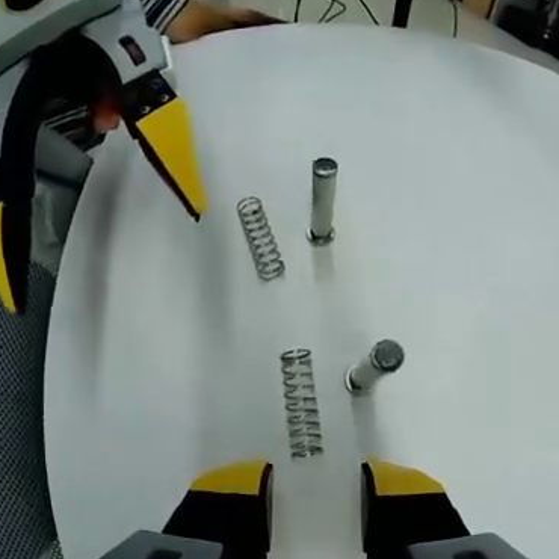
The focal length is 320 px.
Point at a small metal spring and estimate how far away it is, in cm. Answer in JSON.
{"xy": [301, 405], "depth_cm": 15.4}
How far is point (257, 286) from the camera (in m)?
0.17
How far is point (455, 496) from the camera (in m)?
0.14
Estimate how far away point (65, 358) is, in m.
0.16
